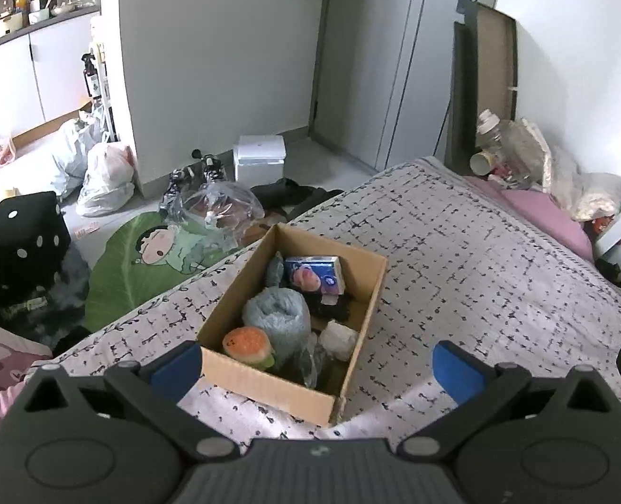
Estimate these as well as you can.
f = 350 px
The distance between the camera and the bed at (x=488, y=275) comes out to 0.539 m.
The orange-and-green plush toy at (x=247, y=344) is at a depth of 0.337 m.
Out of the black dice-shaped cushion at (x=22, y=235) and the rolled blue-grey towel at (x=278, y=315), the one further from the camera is the black dice-shaped cushion.
